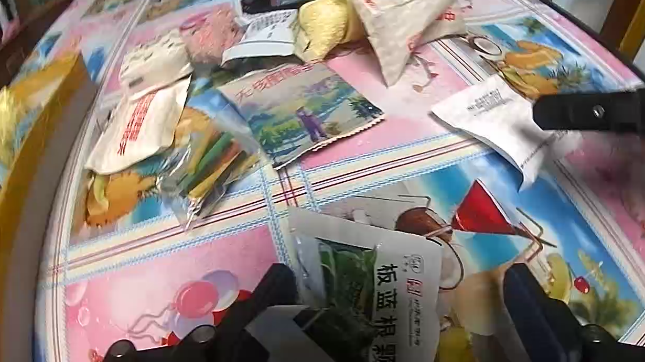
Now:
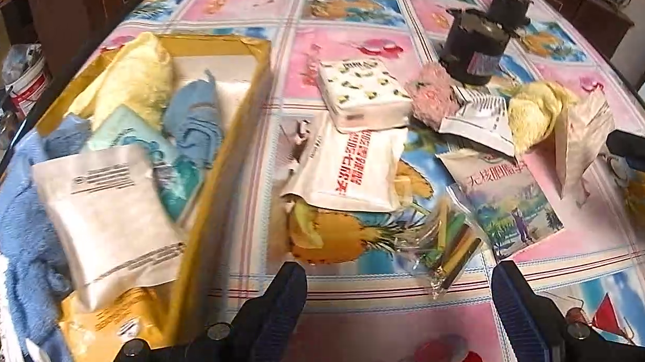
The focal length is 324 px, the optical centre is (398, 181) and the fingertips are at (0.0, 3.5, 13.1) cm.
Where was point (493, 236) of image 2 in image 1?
[264, 145]
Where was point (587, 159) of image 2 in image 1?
[408, 33]
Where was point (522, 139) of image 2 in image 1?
[318, 39]
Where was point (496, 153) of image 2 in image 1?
[278, 60]
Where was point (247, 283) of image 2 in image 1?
[58, 260]
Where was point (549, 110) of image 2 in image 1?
out of view
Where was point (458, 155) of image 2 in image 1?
[240, 79]
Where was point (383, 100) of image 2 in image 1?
[156, 57]
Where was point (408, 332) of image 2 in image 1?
[171, 276]
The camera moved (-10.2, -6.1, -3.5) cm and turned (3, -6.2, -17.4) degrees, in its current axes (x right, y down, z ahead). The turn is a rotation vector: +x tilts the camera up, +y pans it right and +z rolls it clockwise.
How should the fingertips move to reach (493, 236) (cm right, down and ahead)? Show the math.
Same point in image 1: (264, 145)
Lens distortion: small
Without the rotation = (264, 145) rotated by (-3, 6.2, 17.4) degrees = (317, 131)
Disparity in x = 317 − 493 = -176 px
Pixels from centre = 317 − 398 = -81 px
Depth = (focal length × move right − pixels from centre × move ahead) / disparity = (324 × (-10.2) − (-81) × (-3.5)) / (-176) = (-3304.8 − 283.5) / (-176) = -3588.3 / (-176) = 20.4 cm
Right of the camera ≈ 6.2 cm
Down from the camera ≈ 3.6 cm
Offset = (right, down, depth) − fingertips = (6.2, 3.6, 20.4) − (0.0, 3.5, 13.1) = (6.2, 0.1, 7.3) cm
Between the fingers? no
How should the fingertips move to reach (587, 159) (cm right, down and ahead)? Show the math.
Same point in image 1: (408, 33)
Lens distortion: too large to triangulate
Depth ≈ 23.7 cm
Right of the camera ≈ 15.8 cm
Down from the camera ≈ -1.8 cm
Offset = (right, down, depth) − fingertips = (15.8, -1.8, 23.7) − (0.0, 3.5, 13.1) = (15.8, -5.3, 10.6) cm
Between the fingers? no
